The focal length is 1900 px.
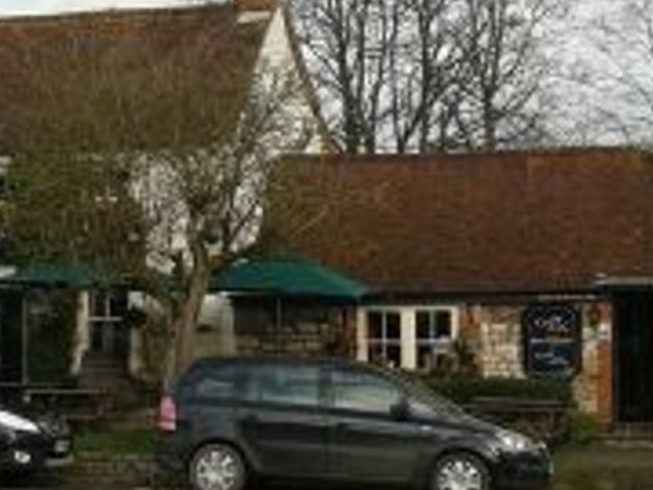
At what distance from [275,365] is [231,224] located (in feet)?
16.0

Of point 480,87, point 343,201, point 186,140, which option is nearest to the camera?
point 186,140

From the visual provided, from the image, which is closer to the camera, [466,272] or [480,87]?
[466,272]

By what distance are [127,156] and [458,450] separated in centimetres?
697

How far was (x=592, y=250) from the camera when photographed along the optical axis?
3095 cm

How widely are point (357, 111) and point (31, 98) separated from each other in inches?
820

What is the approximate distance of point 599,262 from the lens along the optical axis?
101ft

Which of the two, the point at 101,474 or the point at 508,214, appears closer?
the point at 101,474

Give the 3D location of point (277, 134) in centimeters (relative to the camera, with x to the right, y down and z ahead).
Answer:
(-68, -153, 2629)

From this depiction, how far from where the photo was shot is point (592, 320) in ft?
98.4

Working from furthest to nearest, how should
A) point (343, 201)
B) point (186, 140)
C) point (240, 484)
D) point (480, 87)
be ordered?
point (480, 87)
point (343, 201)
point (186, 140)
point (240, 484)

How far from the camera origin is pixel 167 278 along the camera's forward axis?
85.4 feet

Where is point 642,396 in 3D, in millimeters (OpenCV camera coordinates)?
(4978, 2388, 30206)

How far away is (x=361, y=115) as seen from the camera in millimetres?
49919

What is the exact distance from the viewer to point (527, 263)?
30939 mm

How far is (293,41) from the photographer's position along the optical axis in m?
36.1

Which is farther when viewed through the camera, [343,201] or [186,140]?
[343,201]

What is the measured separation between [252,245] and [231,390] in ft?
17.7

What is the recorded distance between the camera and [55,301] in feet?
106

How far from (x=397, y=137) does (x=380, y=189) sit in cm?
1713

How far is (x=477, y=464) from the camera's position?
20.7m

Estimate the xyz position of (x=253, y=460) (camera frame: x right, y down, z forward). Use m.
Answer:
(-0.81, 2.39, 21.07)

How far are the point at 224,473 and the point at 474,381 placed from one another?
8098mm
